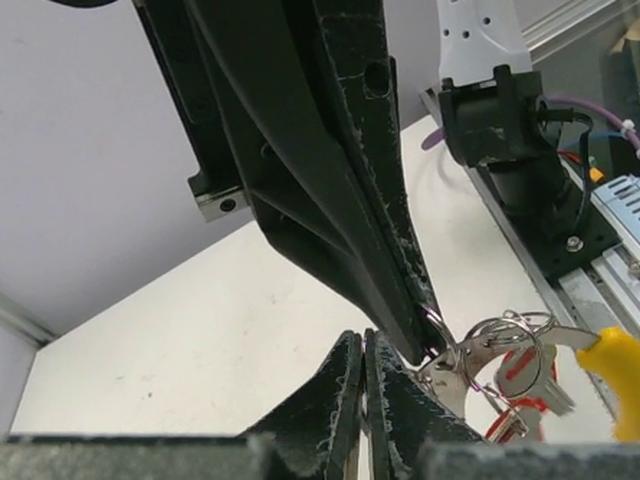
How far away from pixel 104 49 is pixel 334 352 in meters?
0.69

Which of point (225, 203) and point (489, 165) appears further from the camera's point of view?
point (489, 165)

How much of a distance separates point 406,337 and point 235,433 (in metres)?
0.44

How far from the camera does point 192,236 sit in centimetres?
88.5

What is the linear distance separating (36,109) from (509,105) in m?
0.59

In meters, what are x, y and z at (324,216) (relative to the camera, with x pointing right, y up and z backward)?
(0.002, 0.007, -0.173)

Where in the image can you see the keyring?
[508,339]

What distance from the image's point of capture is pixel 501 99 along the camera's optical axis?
0.43 metres

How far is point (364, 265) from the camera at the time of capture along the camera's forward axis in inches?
6.22

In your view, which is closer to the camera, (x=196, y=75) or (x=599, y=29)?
(x=196, y=75)

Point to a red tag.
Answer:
(528,400)

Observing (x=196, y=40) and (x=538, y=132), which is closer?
(x=196, y=40)

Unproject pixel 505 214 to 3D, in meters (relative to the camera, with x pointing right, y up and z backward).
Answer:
(0.179, 0.024, -0.534)

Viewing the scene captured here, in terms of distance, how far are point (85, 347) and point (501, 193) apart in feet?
2.07

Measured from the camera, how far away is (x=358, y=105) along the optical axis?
0.16m

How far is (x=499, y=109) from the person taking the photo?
1.425ft

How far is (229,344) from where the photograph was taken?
2.133 ft

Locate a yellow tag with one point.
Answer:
[626,380]

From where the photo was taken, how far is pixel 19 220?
33.05 inches

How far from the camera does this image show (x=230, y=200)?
0.687ft
